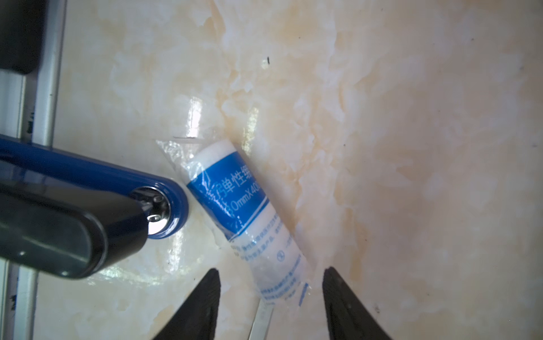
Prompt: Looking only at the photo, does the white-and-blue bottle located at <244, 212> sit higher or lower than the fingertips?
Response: Higher.

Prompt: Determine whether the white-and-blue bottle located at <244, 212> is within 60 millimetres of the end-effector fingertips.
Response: Yes.

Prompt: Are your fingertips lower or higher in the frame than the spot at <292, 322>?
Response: Higher.

